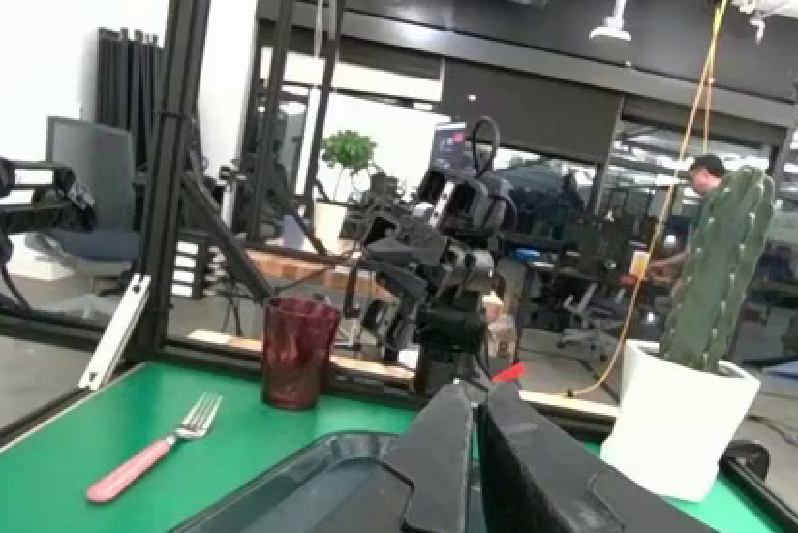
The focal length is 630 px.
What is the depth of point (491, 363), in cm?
83.3
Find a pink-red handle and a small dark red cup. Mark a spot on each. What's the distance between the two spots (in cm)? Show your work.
Pink-red handle: pixel (109, 487), depth: about 47.2 cm
Small dark red cup: pixel (303, 322), depth: about 72.2 cm
Difference across the image: about 15.4 cm
Depth difference = 72.2 - 47.2 = 25.0 cm
Distance = sqrt(difference across the image^2 + depth difference^2) = sqrt(15.4^2 + 25.0^2) = 29.4 cm
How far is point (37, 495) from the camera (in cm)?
45.7
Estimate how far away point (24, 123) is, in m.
3.458
